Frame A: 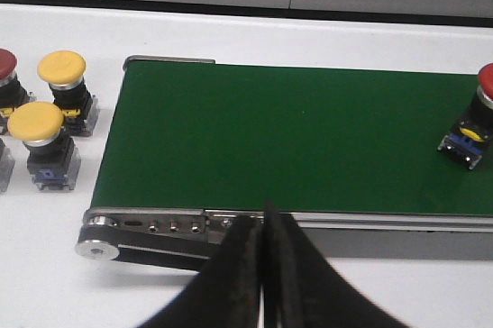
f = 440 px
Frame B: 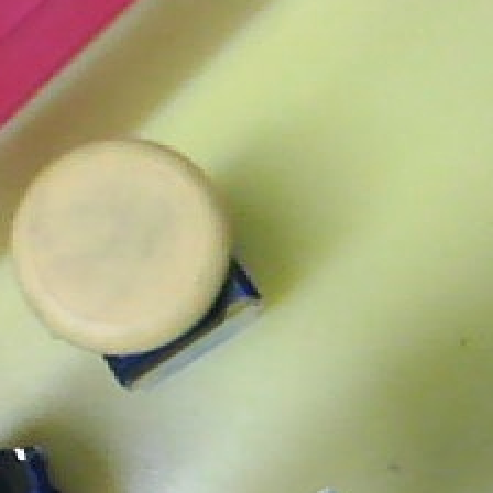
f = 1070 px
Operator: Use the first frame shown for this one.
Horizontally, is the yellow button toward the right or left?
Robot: Left.
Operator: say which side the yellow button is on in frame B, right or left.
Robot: Left.
